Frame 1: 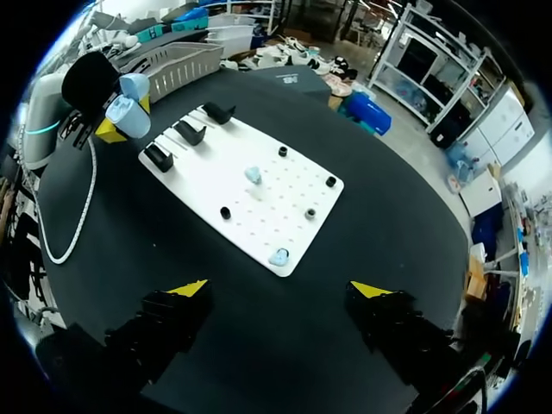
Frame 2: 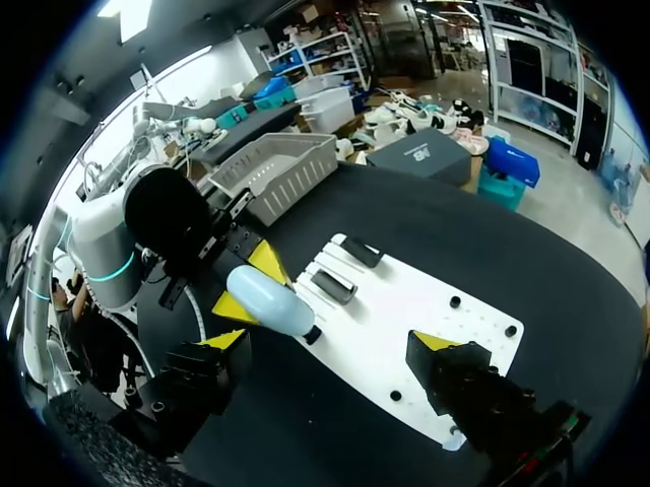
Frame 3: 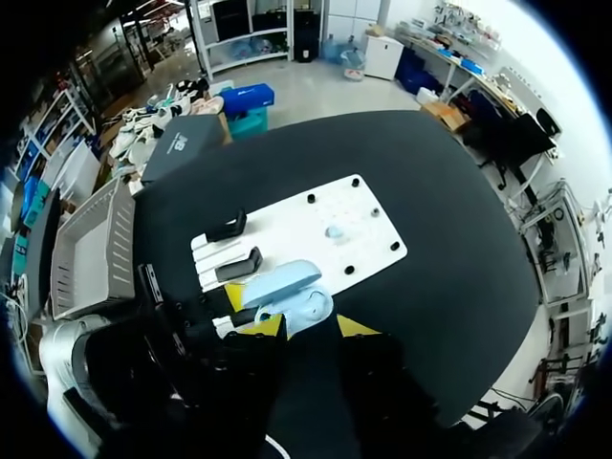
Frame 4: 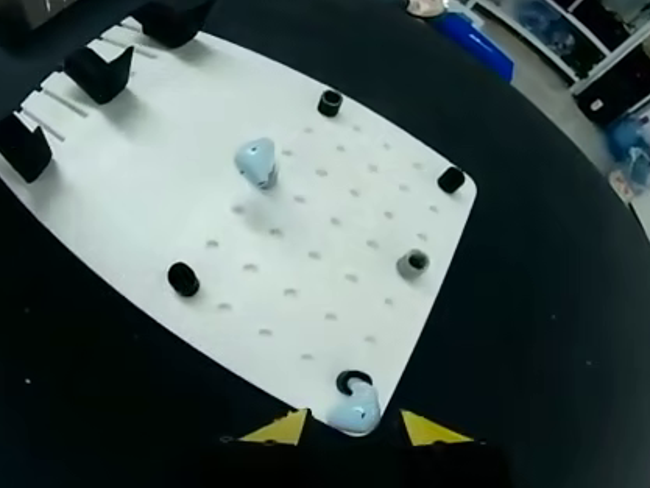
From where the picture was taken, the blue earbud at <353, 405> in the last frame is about 9.5 cm away.
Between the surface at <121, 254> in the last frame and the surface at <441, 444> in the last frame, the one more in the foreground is the surface at <441, 444> in the last frame.
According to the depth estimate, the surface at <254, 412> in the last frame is 12.2 cm from the camera.
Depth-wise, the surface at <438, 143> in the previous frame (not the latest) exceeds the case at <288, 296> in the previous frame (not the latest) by 27.8 cm.
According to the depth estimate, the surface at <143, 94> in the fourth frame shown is 16.0 cm from the camera.
